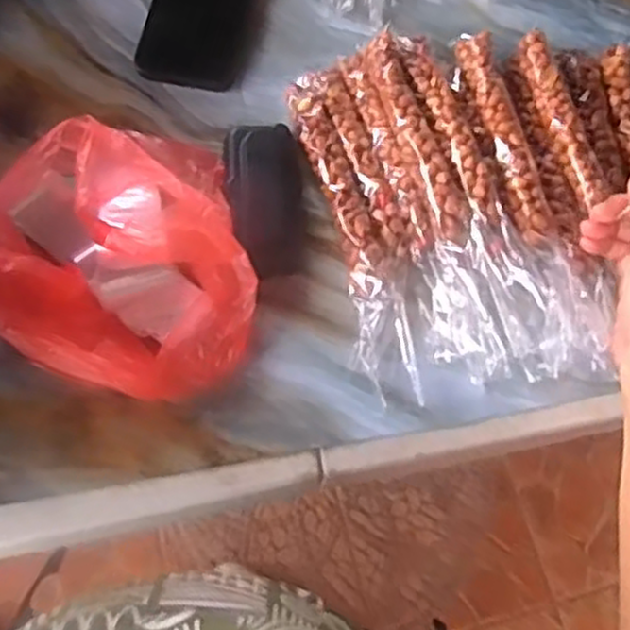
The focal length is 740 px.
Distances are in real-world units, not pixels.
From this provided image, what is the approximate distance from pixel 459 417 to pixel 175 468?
0.561 ft

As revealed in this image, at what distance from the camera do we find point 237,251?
0.459 meters

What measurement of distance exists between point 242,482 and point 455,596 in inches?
40.78

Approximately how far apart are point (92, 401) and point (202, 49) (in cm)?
27.1

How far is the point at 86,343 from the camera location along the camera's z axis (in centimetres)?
45.5

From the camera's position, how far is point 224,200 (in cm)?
50.0

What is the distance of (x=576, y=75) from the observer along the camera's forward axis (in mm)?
552

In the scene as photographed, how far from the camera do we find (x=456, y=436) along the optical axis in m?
0.475

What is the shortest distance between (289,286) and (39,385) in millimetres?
165

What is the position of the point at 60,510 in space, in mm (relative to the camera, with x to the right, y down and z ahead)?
(-140, 101, 436)

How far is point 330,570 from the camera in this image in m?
1.331

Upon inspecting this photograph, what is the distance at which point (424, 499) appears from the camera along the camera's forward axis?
1.362m

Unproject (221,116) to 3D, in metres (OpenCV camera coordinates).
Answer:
(-0.070, -0.148, 0.530)

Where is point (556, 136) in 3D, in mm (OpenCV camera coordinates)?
(169, -127, 515)

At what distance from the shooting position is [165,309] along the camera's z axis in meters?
0.480

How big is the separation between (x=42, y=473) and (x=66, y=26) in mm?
326

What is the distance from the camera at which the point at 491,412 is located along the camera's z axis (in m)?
0.484
